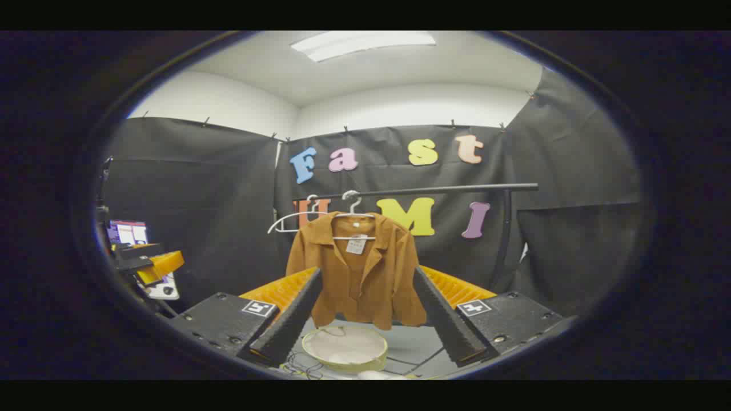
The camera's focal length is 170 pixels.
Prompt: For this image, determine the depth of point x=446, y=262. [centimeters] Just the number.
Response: 98.3

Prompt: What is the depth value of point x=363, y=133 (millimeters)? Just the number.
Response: 1052

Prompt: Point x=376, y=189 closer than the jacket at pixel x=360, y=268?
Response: no

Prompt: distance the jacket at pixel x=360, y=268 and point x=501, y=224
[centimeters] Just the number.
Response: 93.2

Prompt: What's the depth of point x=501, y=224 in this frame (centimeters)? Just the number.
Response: 82.8

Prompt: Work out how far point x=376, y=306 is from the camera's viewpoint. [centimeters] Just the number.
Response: 58.3

